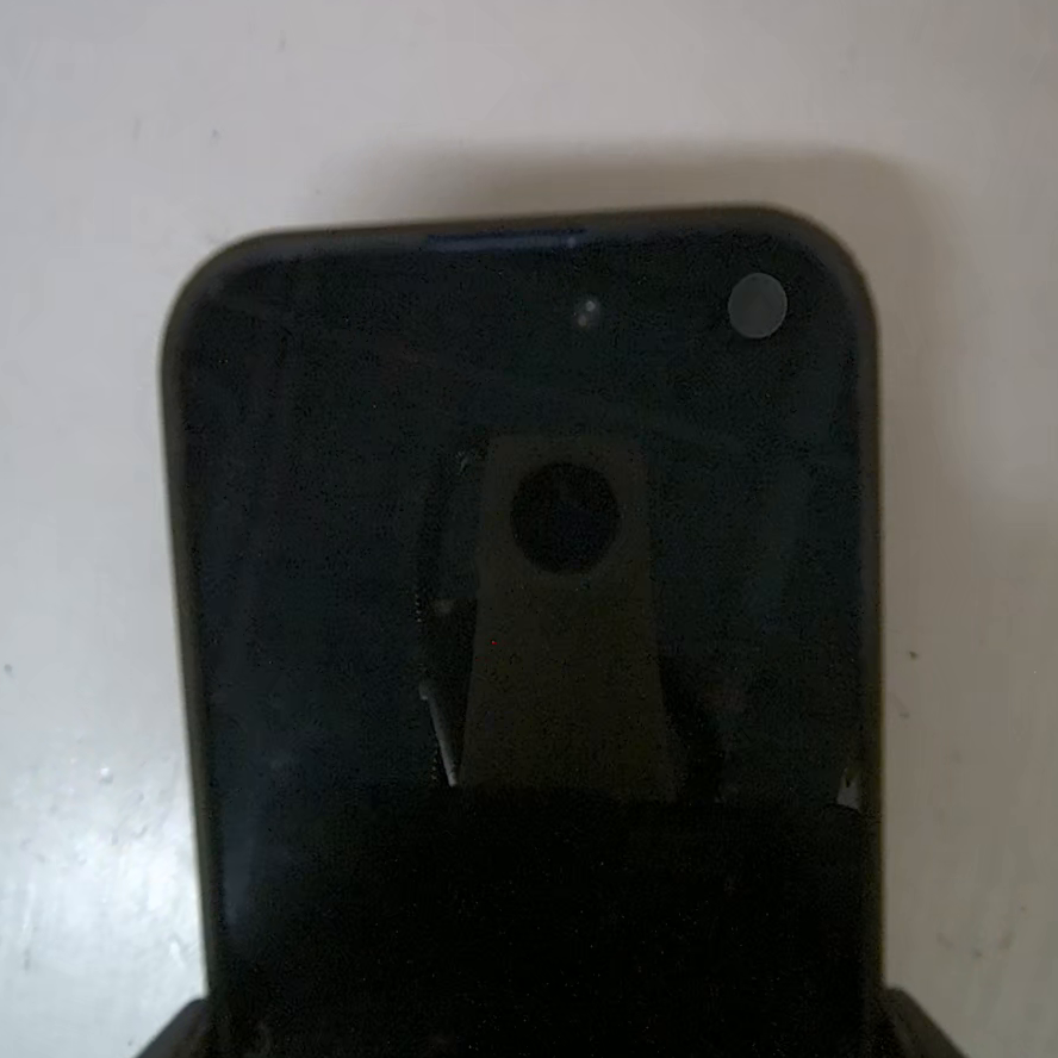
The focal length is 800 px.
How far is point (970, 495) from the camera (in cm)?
10.6
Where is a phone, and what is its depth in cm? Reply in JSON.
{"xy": [437, 916], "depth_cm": 8.9}
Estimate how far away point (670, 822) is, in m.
0.09
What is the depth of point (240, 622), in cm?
8.8
